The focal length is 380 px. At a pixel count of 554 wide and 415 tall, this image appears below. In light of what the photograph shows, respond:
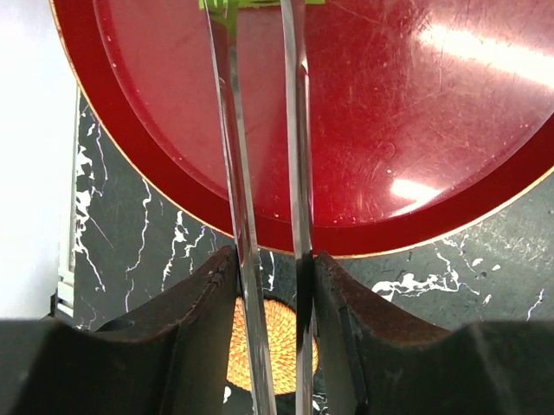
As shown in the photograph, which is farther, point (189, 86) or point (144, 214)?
point (144, 214)

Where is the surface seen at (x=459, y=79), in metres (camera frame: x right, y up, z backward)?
(0.096, 0.067, -0.195)

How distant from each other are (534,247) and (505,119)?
3.20 inches

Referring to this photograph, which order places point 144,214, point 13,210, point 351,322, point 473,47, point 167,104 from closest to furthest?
point 351,322
point 473,47
point 167,104
point 144,214
point 13,210

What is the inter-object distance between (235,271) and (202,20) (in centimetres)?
16.4

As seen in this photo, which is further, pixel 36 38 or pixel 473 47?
pixel 36 38

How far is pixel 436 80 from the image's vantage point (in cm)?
19.8

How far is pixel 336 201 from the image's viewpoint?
23.8 cm

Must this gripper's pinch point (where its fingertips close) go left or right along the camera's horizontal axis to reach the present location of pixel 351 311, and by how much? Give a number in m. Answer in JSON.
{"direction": "right", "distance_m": 0.018}

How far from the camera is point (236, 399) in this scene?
33.1 cm

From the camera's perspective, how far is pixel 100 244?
31.5 cm

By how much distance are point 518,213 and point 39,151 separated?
0.350 metres

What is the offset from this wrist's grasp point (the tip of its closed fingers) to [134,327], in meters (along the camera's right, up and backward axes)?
(-0.026, -0.004, 0.078)

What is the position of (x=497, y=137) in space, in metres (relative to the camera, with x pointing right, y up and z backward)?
(0.118, 0.038, -0.198)

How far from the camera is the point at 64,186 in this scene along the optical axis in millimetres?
311

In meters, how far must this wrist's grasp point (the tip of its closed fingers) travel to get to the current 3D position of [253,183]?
0.107

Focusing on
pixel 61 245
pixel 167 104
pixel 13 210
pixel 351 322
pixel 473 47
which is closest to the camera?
pixel 351 322

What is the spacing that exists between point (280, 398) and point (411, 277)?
15.6 centimetres

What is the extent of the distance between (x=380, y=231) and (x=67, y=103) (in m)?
0.241

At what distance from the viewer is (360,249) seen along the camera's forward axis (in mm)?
224

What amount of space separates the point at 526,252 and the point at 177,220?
0.235 metres

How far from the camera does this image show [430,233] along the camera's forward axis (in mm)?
209

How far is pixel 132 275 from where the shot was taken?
1.042ft

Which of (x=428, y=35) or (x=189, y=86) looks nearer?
(x=428, y=35)

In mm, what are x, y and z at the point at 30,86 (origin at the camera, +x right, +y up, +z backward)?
(-183, 90, -278)

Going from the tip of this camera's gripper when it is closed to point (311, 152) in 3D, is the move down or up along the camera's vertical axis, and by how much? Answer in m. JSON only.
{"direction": "up", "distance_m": 0.053}

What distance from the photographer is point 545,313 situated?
0.231 metres
